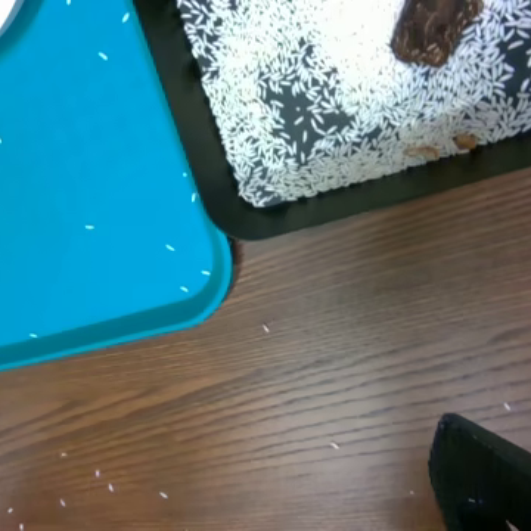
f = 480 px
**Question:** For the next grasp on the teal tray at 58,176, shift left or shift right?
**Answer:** left

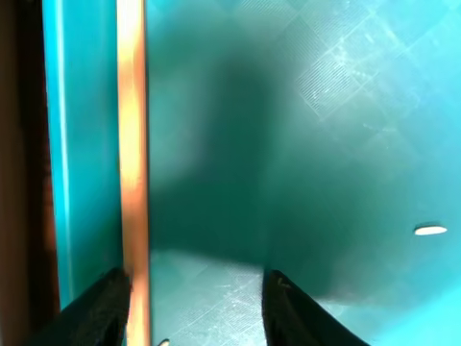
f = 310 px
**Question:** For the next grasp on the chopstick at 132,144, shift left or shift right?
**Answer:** left

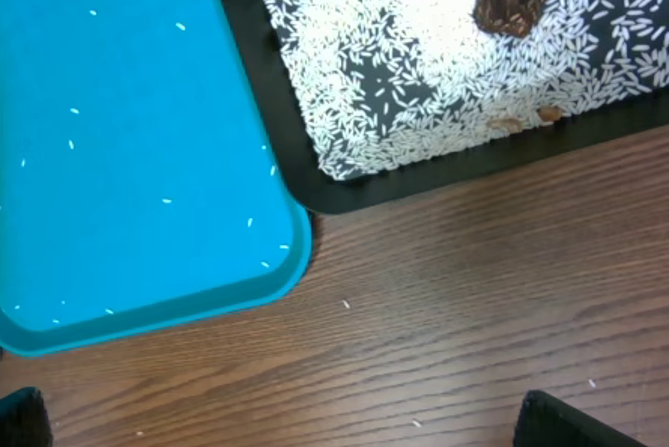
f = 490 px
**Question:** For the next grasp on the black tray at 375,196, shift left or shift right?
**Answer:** right

